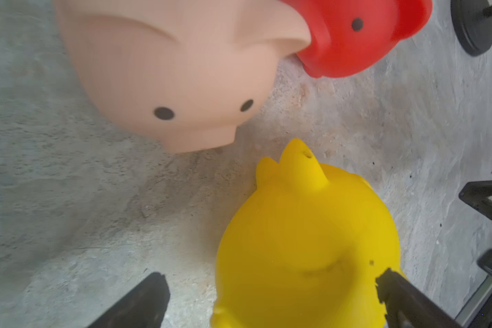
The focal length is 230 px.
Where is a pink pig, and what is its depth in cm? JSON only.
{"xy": [177, 31], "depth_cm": 8.1}
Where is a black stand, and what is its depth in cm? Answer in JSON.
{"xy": [473, 13], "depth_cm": 39.3}
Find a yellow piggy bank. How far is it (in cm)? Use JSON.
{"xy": [309, 243], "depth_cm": 10.6}
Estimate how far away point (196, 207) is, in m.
0.17
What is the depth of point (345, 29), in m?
0.15
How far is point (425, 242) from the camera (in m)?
0.29
